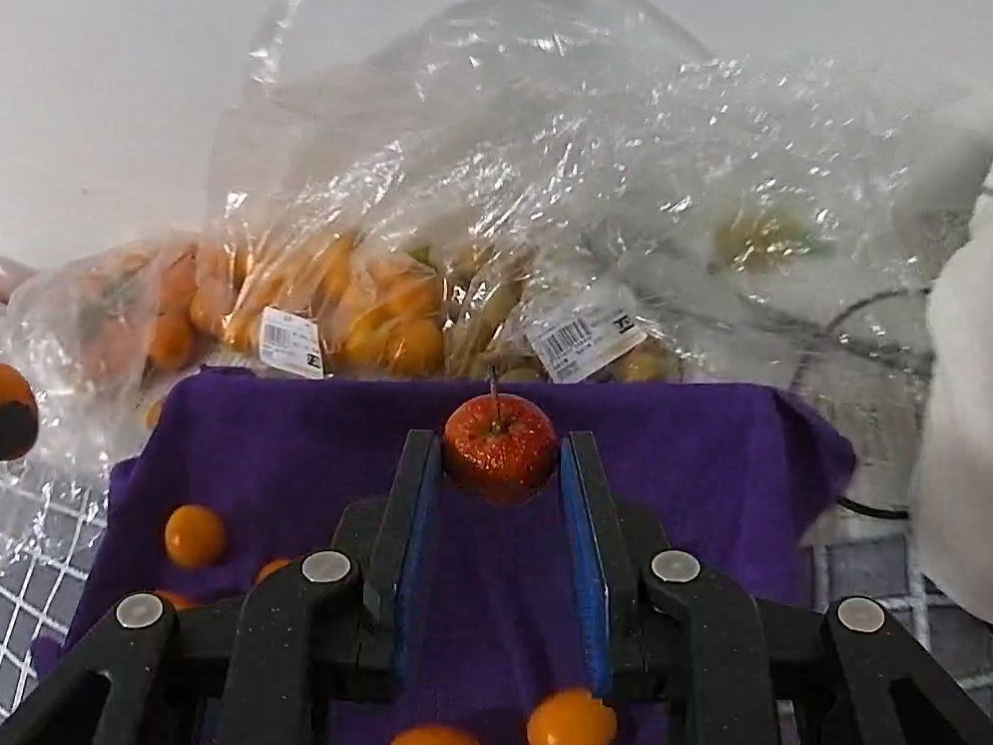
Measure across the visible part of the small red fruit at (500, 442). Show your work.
Physical span ≈ 2.2 cm
Edges: (476, 494), (522, 399)
Span in pixels = √((522 - 476)² + (494 - 399)²) = 106 px
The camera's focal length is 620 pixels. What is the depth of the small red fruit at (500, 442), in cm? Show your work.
Depth = focal length · physical span / span in pixels = 620 · 2.2 / 106 = 12.9 cm
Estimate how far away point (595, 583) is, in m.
0.08
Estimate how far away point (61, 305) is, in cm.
37.0
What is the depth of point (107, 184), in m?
0.42
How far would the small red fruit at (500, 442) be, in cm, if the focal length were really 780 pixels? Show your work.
Depth = focal length · physical span / span in pixels = 780 · 2.2 / 106 = 16.2 cm
